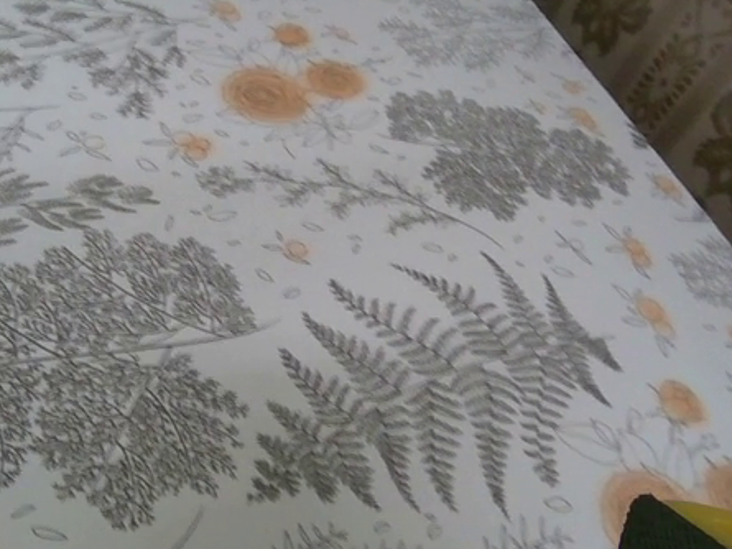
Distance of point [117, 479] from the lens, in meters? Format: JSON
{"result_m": 0.178}

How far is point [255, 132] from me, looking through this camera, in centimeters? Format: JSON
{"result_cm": 28.6}

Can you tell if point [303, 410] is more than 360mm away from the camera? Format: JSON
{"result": false}

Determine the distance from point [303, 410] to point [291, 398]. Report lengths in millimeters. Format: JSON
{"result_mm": 5}

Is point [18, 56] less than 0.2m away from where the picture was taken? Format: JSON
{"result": false}

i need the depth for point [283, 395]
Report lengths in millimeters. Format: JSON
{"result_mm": 211}

